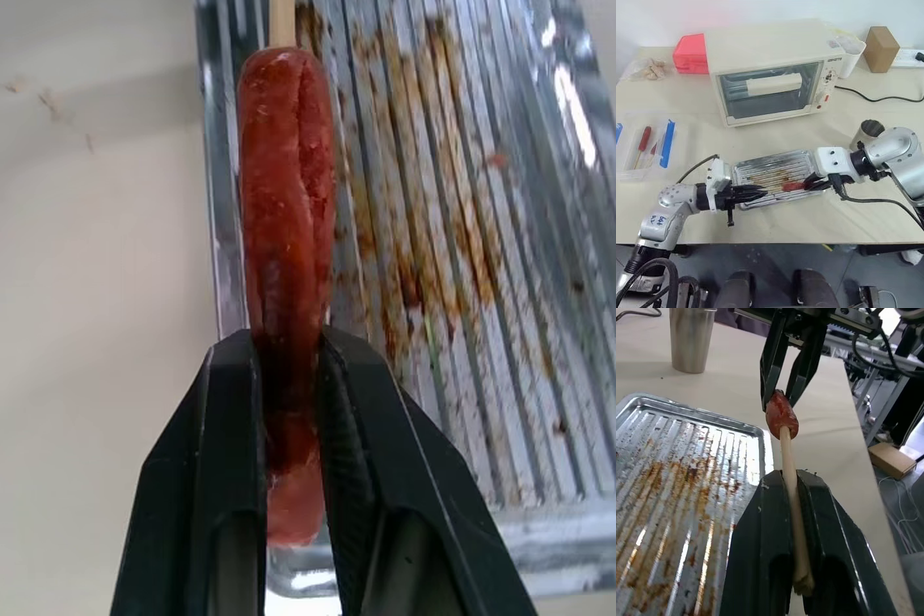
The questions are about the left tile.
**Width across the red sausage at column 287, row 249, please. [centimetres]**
It's about 1.5 cm across.

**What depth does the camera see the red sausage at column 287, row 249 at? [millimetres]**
Roughly 88 mm from the viewpoint.

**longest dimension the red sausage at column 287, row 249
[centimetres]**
About 9.3 cm, I think.

